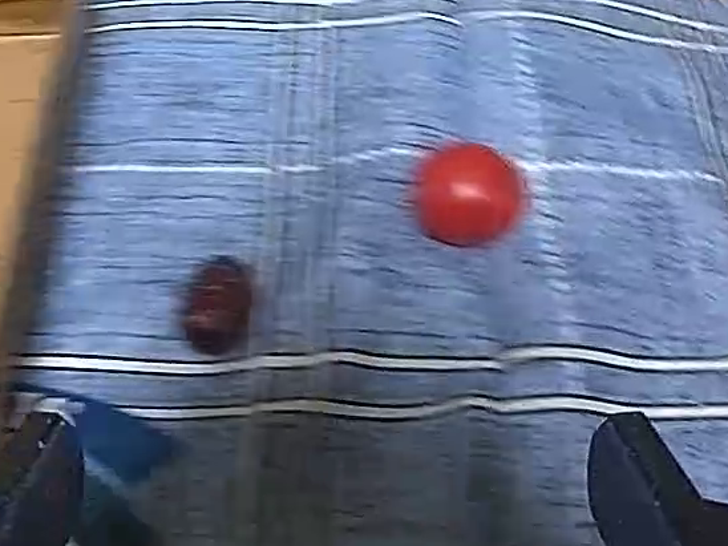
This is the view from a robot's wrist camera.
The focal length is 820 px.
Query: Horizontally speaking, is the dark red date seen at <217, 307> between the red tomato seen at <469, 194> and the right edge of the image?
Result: no
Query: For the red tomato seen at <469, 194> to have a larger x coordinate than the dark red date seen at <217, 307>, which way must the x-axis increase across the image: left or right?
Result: right
